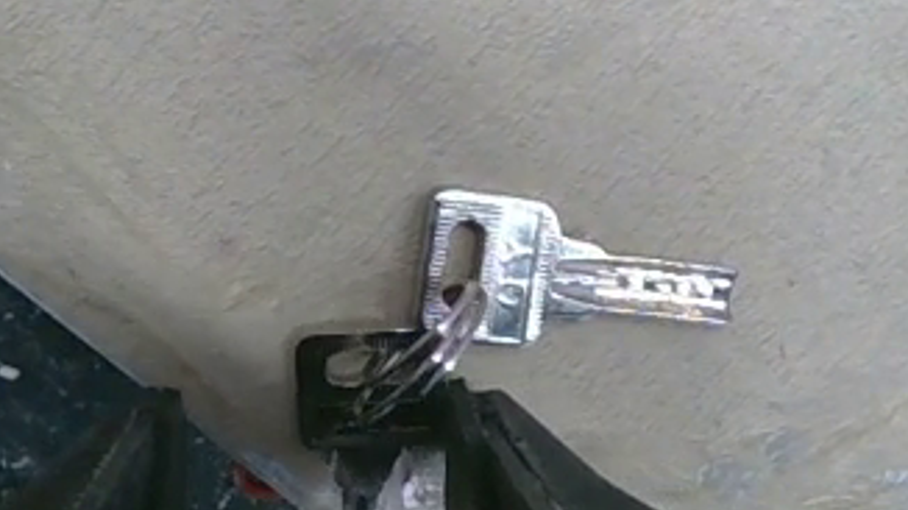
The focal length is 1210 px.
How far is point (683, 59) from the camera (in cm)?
14.3
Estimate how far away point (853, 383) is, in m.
0.156
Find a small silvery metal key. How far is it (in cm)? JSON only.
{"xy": [544, 274], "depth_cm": 14.9}
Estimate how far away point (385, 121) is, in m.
0.143
